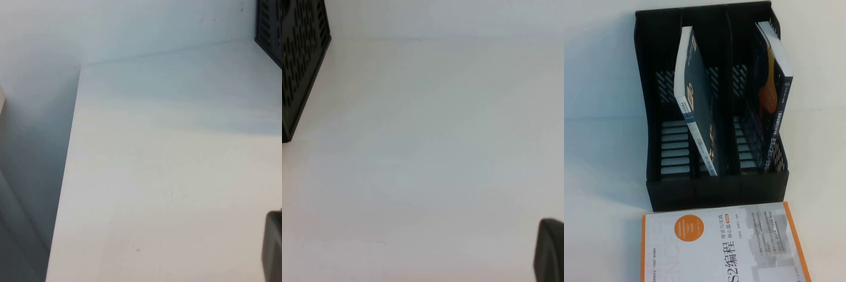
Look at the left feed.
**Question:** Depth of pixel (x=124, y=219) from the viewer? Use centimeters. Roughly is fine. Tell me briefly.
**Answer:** About 35 cm from the camera.

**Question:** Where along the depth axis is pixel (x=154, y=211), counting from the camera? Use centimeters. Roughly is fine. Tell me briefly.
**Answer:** Maybe 35 cm.

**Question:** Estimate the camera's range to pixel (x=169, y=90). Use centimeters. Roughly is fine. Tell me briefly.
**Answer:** Estimated at 52 cm.

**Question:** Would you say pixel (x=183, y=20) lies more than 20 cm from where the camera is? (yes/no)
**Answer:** yes

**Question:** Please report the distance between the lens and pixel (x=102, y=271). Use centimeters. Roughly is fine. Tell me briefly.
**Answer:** Roughly 31 cm.

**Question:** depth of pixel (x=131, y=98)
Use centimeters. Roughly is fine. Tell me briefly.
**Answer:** Its depth is about 51 cm.

